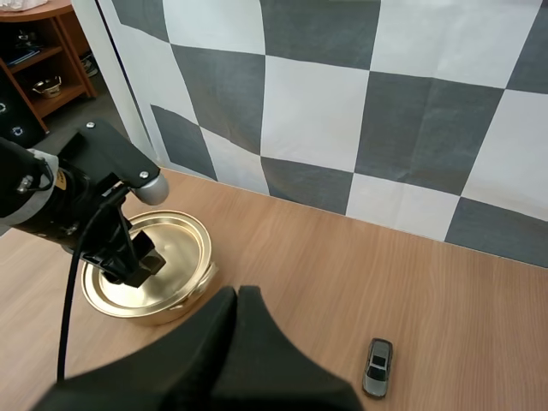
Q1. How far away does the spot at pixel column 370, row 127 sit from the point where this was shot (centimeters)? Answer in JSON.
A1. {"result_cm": 47.3}

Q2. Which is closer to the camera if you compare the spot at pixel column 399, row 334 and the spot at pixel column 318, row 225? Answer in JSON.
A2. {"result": "spot at pixel column 399, row 334"}

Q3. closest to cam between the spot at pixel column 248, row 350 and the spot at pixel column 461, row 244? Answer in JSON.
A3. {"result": "spot at pixel column 248, row 350"}

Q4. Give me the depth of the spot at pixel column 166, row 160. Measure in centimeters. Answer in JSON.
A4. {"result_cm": 82.0}

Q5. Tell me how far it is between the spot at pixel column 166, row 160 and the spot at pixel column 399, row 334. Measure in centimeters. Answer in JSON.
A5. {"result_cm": 64.9}

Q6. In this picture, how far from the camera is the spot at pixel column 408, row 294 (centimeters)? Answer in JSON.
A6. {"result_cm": 45.6}

